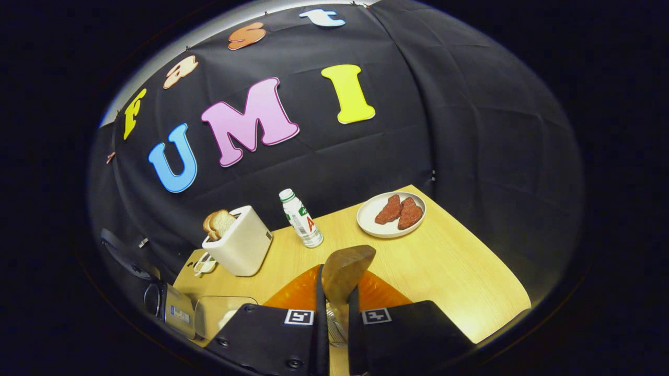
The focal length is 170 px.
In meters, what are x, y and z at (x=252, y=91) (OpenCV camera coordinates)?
(-0.322, -0.444, 0.487)

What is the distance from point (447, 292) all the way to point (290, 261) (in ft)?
1.338

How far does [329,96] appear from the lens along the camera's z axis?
1.826 feet

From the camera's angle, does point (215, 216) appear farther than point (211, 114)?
No

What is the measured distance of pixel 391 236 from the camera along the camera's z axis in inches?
15.03

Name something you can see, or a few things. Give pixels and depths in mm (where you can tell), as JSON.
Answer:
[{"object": "wooden spoon", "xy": [344, 271], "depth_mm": 89}, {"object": "chopstick holder", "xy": [335, 326]}, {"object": "bottle", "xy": [302, 219], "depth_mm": 427}, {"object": "plate", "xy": [379, 228], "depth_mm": 438}, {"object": "toaster", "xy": [238, 245], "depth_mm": 386}, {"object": "clear rice container", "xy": [219, 315]}]

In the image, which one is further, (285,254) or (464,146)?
(464,146)

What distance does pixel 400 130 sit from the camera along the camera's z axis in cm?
65.5

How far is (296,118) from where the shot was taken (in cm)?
56.7

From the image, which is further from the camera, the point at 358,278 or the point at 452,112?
the point at 452,112

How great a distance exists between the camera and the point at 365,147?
656 millimetres

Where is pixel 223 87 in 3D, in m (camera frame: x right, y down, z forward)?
(-0.458, -0.488, 0.442)

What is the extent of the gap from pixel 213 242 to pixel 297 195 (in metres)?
0.394

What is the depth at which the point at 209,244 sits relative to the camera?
1.158 ft

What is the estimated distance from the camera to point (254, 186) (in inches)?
24.83

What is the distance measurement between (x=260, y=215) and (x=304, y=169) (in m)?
0.302

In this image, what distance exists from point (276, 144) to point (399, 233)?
537 millimetres

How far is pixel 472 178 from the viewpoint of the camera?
1.891 ft
